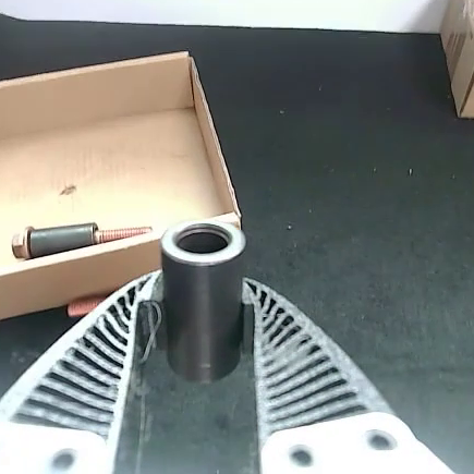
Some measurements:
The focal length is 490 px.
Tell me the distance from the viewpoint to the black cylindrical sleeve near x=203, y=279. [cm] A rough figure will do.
About 11 cm from the camera.
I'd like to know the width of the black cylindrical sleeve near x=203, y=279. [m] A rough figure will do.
Just about 0.02 m.
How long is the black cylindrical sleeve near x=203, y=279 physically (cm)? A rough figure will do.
It measures roughly 4 cm.
